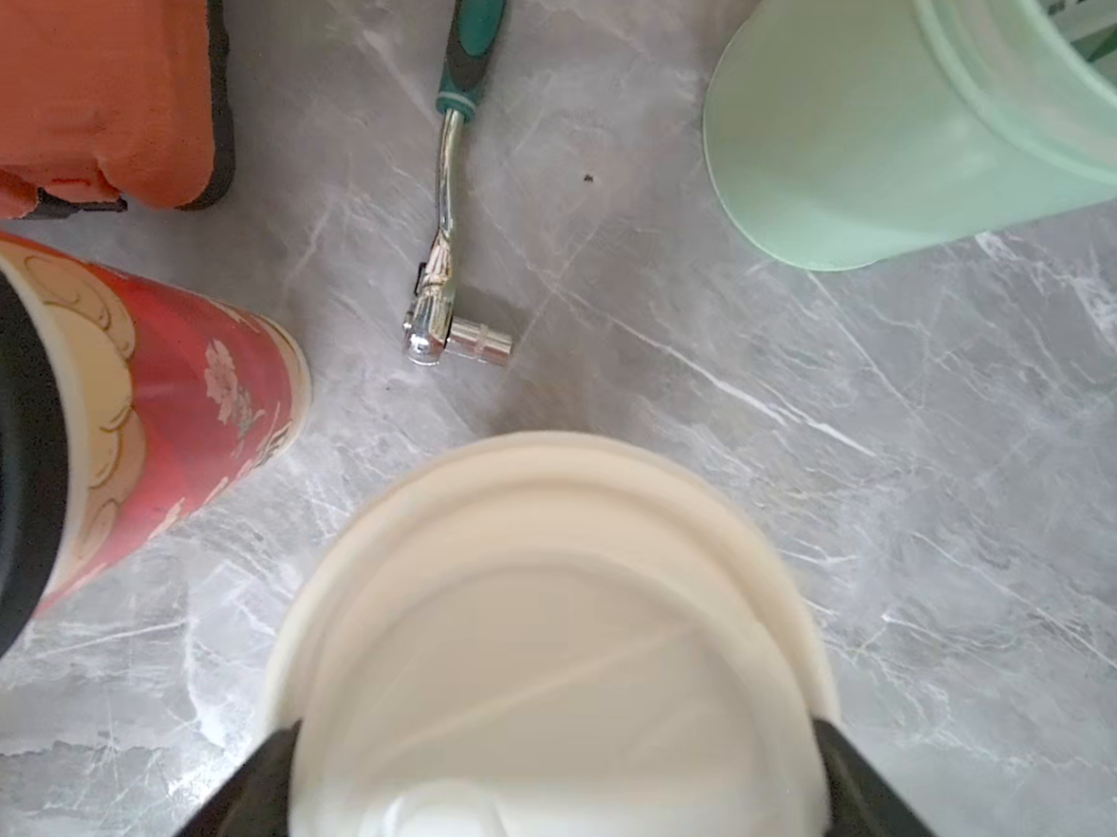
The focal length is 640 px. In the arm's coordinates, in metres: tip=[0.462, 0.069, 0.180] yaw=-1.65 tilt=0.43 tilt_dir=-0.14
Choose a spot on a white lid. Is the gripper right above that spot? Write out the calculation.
White lid: at (548, 669)
Going straight down, the gripper lands at: (538, 765)
Gap right in the image ≈ 0.000 m
Gap up in the image ≈ 0.019 m
Image right, in the arm's axes = (cos(yaw), sin(yaw)) = (cos(-1.65), sin(-1.65)) = (-0.079, -0.997)
Image up, in the arm's axes = (-sin(yaw), cos(yaw)) = (0.997, -0.079)
Move = gap right · image right + gap up · image up = 0.000 · (-0.079, -0.997) + 0.019 · (0.997, -0.079) = (0.019, -0.002) m
Target = tip + move = (0.462, 0.069) + (0.019, -0.002) = (0.481, 0.067) m
Length of the move = √(0.019² + (-0.002)²) = 0.019 m
Lined up (within 0.02 m)? 0.019 < 0.02, so yes
